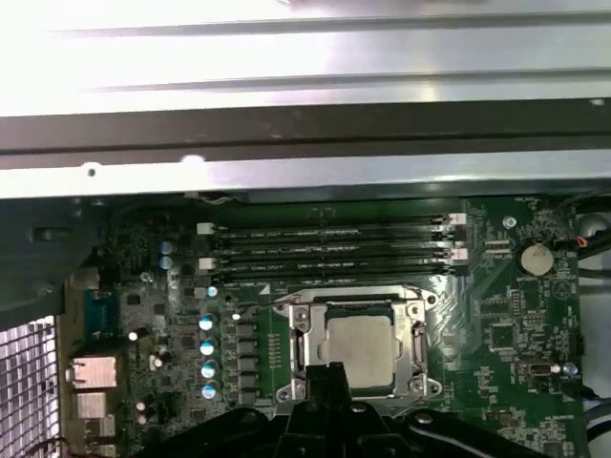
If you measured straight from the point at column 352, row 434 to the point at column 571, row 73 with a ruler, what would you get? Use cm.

29.8 cm

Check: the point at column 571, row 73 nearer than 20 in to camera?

yes

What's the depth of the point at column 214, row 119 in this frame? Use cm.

8.5 cm

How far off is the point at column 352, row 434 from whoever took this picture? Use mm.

97 mm

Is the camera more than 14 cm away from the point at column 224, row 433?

no

